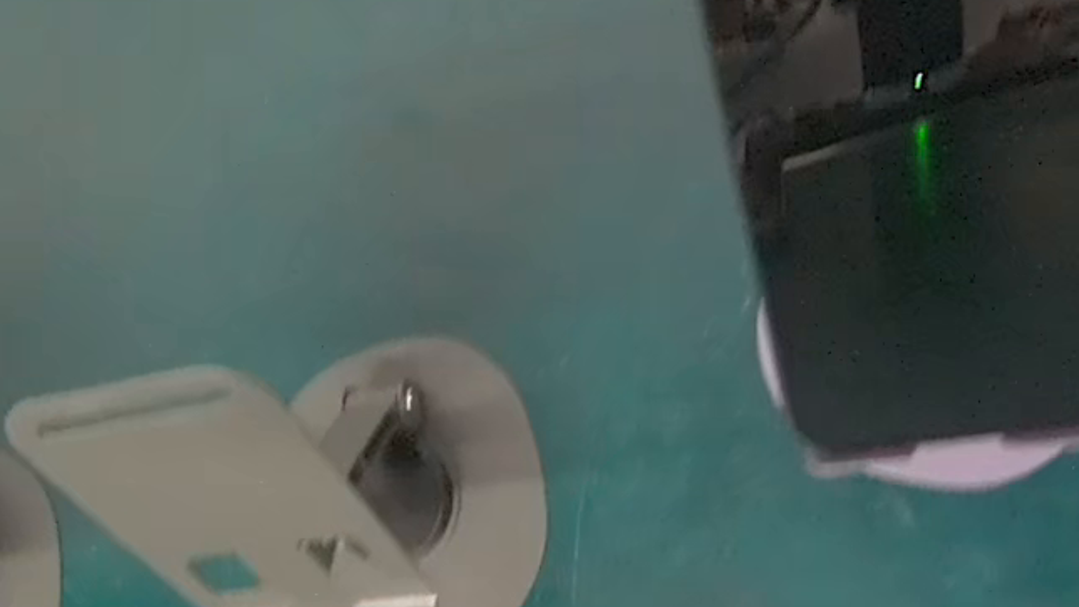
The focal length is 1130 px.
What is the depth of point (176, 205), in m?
0.35
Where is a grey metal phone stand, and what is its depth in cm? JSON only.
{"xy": [342, 518], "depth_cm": 23.1}
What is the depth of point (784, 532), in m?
0.28
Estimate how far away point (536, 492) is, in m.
0.30
